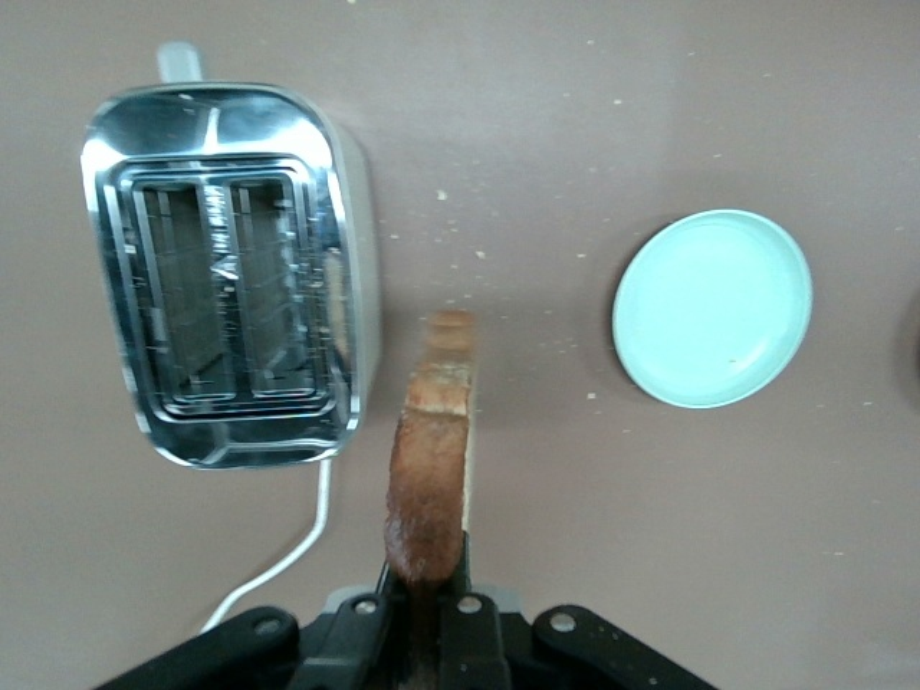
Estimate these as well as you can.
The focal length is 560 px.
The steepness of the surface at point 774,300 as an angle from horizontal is 14 deg.
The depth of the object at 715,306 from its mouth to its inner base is 0.015 m.
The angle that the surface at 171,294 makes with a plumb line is 12 deg.
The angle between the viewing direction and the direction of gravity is 15 deg.
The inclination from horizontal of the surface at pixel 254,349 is 45 deg.
